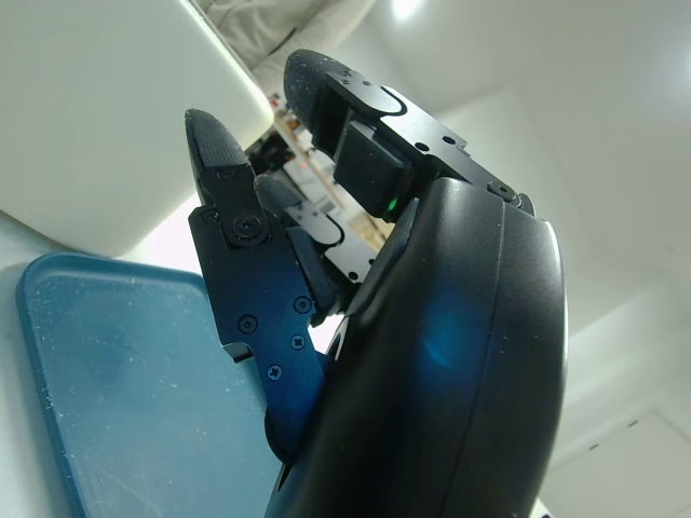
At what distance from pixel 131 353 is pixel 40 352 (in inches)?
1.88

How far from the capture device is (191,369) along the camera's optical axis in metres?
0.23

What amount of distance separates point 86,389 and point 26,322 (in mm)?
45

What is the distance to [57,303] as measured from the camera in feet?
0.59

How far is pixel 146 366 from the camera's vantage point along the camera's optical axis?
0.663 feet

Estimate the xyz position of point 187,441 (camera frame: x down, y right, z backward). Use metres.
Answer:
(0.114, -0.088, -0.195)

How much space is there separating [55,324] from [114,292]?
43 millimetres

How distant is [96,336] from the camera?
187 millimetres

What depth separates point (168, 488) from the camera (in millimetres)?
170

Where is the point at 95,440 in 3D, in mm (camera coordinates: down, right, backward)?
(91, -116, -156)

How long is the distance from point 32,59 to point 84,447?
7.60 inches

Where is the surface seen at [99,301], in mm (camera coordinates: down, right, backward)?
(30, -146, -202)

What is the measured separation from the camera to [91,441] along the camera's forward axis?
154mm

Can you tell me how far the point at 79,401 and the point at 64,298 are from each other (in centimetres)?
6.0

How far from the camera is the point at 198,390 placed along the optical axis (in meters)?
0.22

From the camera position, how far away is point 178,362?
0.22 metres

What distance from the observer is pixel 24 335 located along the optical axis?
0.520 feet
